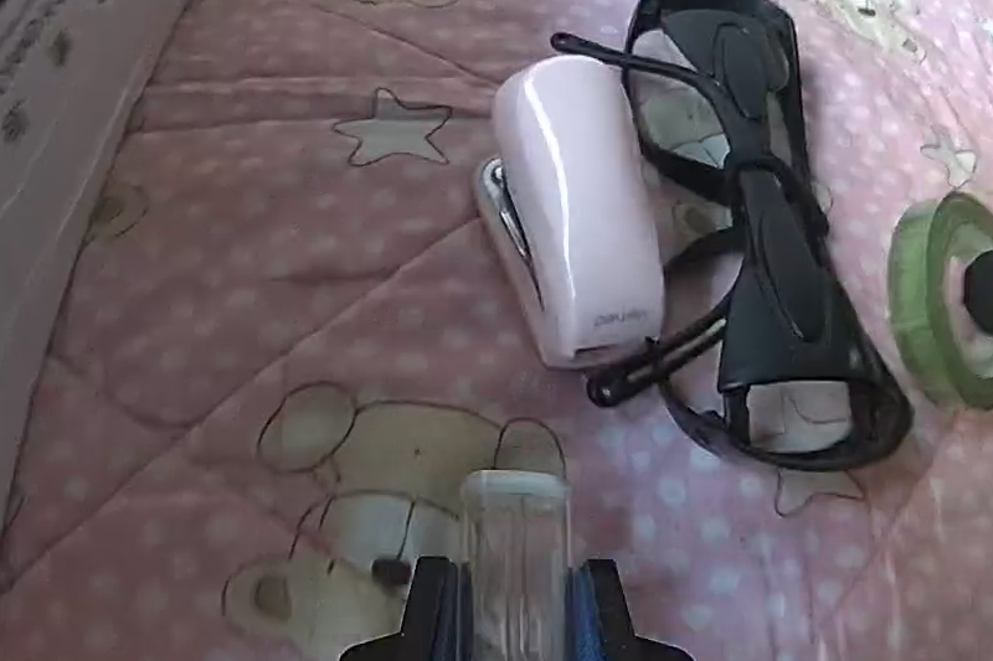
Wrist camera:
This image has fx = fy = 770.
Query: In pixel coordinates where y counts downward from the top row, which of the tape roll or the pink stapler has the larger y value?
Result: The tape roll.
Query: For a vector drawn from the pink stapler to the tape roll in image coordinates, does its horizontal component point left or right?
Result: Right.
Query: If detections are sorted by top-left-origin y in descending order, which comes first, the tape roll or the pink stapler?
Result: The tape roll.
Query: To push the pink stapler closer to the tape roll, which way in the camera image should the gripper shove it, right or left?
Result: Right.
